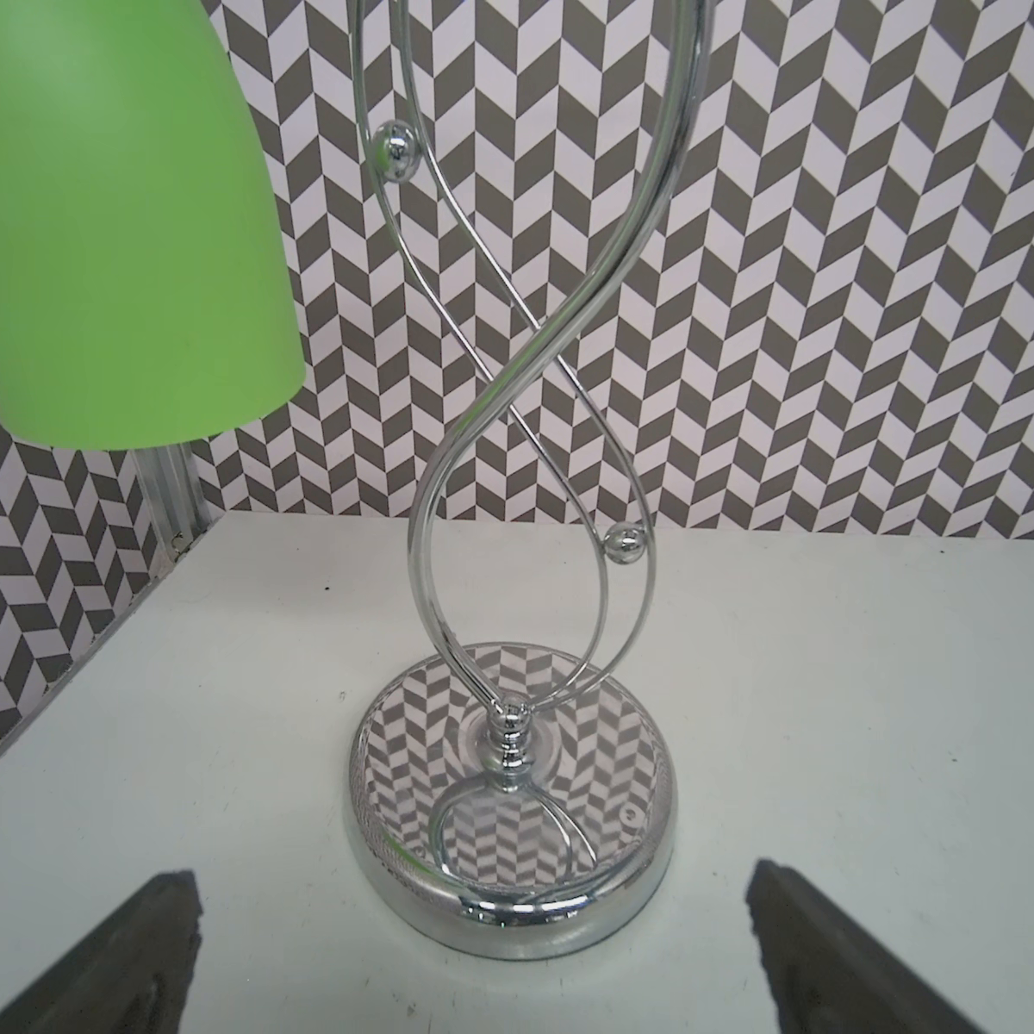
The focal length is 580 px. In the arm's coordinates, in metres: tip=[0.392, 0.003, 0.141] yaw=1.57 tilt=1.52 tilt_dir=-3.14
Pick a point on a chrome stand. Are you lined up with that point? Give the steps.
Chrome stand: pixel (511, 777)
Where the gripper would land if it went straight down: below the picture
Gap right in the picture ≈ 0.028 m
Gap up in the picture ≈ 0.115 m
Picture right, in the arm's axes = (cos(yaw), sin(yaw)) = (cos(1.57), sin(1.57)) = (0.001, 1.000)
Picture up, in the arm's axes = (-sin(yaw), cos(yaw)) = (-1.000, 0.001)
Move = gap right * picture right + gap up * picture up = 0.028 * (0.001, 1.000) + 0.115 * (-1.000, 0.001) = (-0.115, 0.028) m
Goal = tip + move = (0.392, 0.003) + (-0.115, 0.028) = (0.277, 0.031) m
Length of the move = sqrt((-0.115)^2 + 0.028^2) = 0.118 m
Lined up (within 0.02 m)? 0.118 >= 0.02, so no
